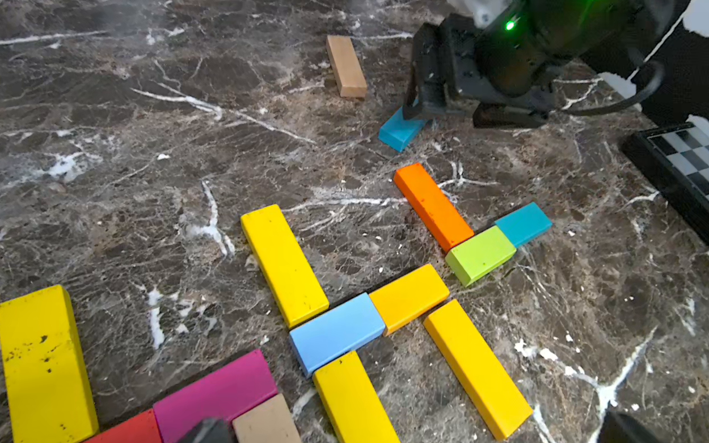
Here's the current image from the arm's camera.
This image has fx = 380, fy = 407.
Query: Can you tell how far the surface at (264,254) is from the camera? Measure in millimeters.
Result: 291 mm
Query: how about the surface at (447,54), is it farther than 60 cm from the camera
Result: no
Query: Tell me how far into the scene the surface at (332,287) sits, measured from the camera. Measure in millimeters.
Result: 301 mm
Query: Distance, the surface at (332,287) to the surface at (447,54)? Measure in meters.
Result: 0.190 m
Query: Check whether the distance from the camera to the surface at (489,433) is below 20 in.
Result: yes
